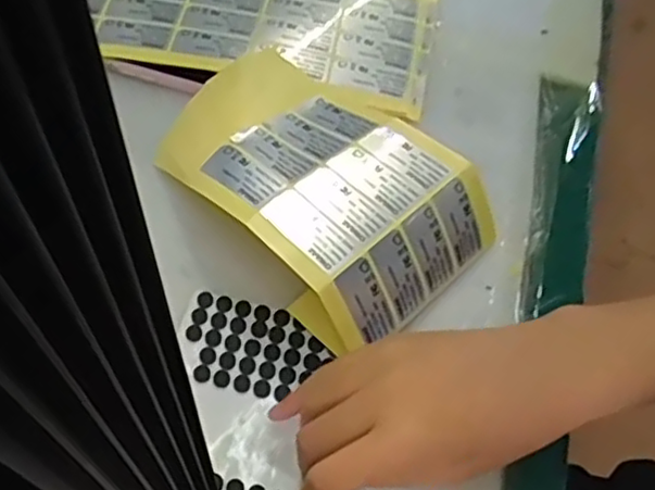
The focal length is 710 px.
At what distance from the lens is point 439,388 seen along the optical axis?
1.053 ft

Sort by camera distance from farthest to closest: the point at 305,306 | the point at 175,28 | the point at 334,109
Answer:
the point at 175,28 > the point at 334,109 > the point at 305,306

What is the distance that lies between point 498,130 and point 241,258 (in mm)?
201

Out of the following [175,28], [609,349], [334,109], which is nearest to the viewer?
[609,349]

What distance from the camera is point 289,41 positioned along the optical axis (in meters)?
0.50

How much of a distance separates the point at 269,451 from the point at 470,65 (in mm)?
305

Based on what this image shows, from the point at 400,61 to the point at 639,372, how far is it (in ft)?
0.84

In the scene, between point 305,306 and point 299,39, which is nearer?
point 305,306

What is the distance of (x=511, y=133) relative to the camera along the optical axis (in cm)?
49.4

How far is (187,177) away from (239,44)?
127mm

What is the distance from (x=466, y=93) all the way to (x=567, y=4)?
0.694 ft

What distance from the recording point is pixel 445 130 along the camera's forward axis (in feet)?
1.65

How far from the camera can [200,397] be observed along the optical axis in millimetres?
383

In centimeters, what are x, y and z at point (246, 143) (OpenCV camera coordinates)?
(-4.9, -6.1, 42.2)

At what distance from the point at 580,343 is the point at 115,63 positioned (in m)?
0.34

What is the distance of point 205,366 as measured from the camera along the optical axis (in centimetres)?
39.0

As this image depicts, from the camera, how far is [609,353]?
0.36m

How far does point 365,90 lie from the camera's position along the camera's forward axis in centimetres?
48.9

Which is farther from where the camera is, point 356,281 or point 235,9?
point 235,9

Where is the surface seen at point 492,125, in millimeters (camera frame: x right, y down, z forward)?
(111, -81, 499)

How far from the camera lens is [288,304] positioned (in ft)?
1.35

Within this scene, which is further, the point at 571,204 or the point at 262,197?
the point at 571,204

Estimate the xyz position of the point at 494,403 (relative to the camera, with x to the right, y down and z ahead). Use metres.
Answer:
(0.076, 0.073, 0.333)
